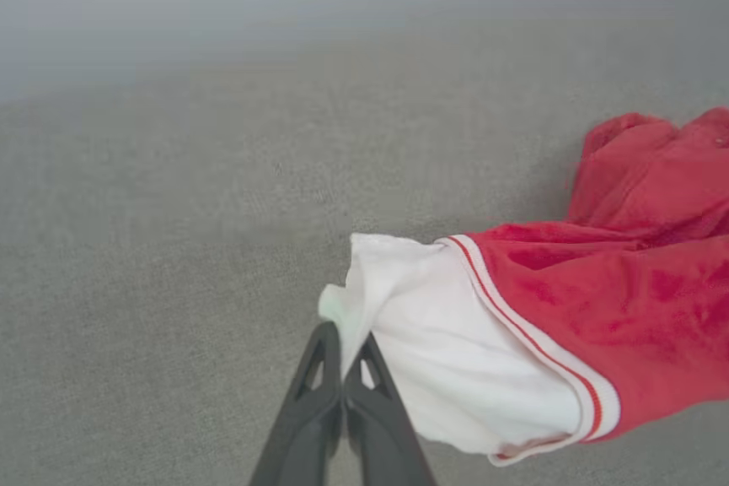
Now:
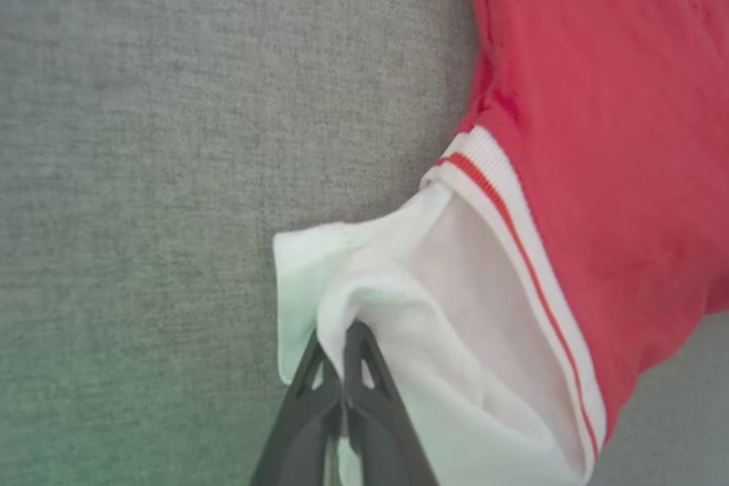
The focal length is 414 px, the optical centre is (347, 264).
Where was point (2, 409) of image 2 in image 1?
out of view
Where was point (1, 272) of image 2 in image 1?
out of view
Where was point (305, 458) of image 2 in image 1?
on the gripper
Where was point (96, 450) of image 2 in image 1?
out of view
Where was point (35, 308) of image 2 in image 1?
out of view
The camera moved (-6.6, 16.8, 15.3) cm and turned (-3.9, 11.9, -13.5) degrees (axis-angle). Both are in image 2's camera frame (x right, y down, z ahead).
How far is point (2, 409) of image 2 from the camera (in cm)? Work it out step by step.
Same point in image 1: out of view, so can't triangulate
Estimated depth: about 8.1 cm
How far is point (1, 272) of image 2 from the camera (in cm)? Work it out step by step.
Same point in image 1: out of view, so can't triangulate
Estimated depth: about 8.1 cm
